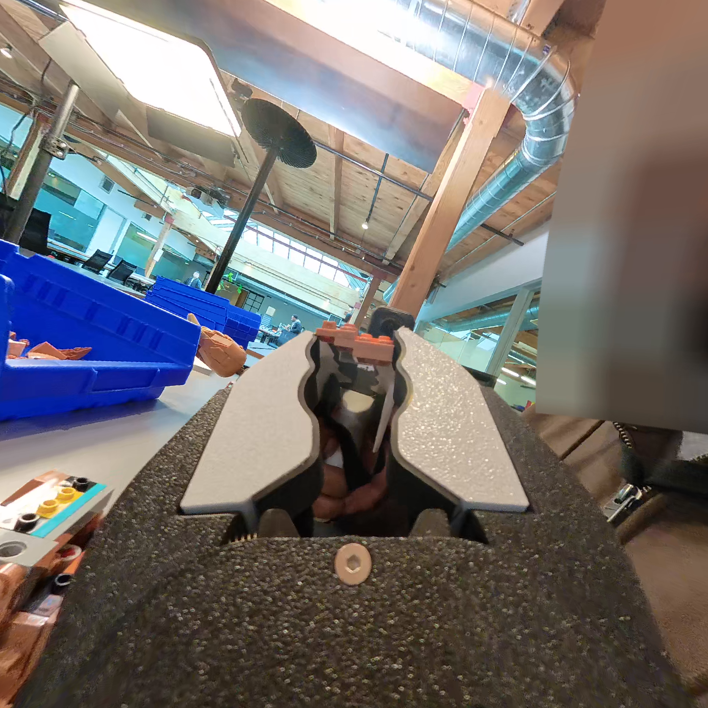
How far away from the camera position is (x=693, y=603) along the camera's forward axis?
0.12 metres

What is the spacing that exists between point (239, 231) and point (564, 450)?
1.73 metres

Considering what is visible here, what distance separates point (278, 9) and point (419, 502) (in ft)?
10.02

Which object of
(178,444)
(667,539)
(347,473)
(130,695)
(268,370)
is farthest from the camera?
(347,473)

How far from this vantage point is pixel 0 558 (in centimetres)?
8.3

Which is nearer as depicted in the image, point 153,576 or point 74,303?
point 153,576

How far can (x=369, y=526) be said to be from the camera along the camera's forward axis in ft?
0.82

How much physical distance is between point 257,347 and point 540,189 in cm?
327.6

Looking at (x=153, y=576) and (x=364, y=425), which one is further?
(x=364, y=425)

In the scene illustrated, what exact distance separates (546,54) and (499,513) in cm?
226.7

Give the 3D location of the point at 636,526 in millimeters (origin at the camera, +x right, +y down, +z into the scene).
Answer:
(151, 93, 162)

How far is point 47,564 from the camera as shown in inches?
3.60

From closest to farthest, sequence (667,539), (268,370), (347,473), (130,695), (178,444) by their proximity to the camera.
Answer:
(130,695) < (178,444) < (268,370) < (667,539) < (347,473)

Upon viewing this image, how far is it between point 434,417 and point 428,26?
7.264 feet

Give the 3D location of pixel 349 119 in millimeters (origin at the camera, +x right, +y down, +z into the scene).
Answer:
(-32, -1602, 2116)

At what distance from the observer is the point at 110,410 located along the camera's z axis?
30.5cm

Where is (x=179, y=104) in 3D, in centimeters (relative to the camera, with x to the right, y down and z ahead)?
(-40.4, -57.4, 71.6)

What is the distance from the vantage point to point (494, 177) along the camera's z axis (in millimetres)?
2350

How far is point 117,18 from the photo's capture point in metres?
0.55

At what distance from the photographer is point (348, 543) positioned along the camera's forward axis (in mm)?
52

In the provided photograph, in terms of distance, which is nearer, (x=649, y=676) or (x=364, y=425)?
(x=649, y=676)

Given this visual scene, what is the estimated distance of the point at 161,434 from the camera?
0.981 ft

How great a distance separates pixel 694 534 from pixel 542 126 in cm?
228.4
